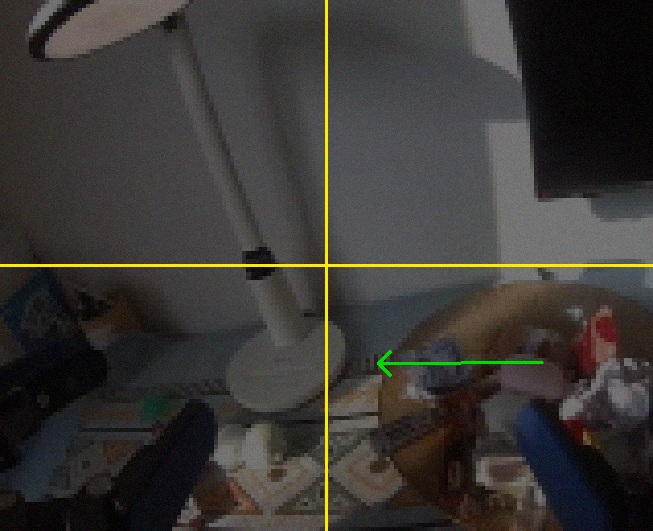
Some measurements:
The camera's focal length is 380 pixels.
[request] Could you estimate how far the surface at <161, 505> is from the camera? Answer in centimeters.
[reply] 7.1
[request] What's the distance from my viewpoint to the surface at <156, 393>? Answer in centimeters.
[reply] 48.9
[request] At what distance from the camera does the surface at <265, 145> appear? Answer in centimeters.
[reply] 44.0
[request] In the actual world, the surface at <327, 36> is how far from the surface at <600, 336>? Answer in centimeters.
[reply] 40.1
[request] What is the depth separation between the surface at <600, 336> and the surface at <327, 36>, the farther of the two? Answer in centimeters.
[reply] 12.6
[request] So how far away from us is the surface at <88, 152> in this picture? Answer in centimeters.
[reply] 47.0
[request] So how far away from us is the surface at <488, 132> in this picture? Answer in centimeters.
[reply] 39.5
